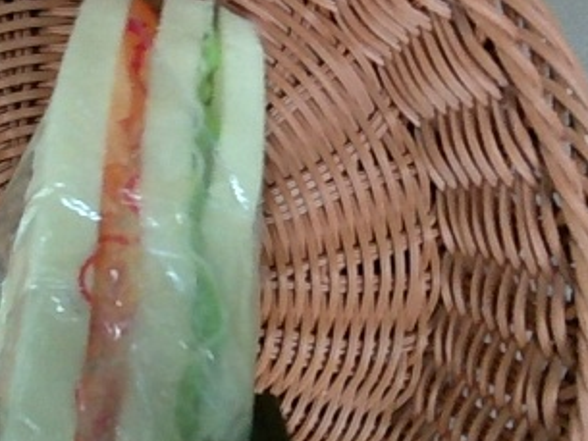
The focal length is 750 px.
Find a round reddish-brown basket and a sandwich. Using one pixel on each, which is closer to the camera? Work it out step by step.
Round reddish-brown basket: pixel (440, 139), depth ≈ 19.8 cm
Sandwich: pixel (130, 293), depth ≈ 14.1 cm
Comparison: 14.1 < 19.8
Answer: sandwich
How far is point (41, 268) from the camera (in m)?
0.14
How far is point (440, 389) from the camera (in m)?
0.22
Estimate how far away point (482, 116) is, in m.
0.18
